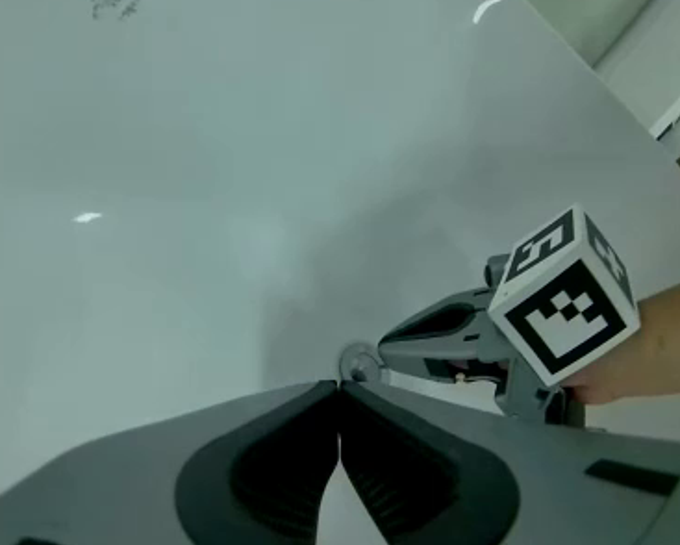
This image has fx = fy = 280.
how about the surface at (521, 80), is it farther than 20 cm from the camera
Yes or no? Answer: yes
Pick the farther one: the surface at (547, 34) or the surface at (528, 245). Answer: the surface at (547, 34)
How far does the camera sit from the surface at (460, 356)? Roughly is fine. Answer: 19 cm
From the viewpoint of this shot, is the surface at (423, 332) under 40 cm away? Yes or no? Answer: yes
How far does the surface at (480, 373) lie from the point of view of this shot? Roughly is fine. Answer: 20 cm
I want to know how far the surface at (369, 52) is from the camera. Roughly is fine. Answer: 38 cm
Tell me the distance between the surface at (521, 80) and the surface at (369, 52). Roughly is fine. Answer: 38 cm
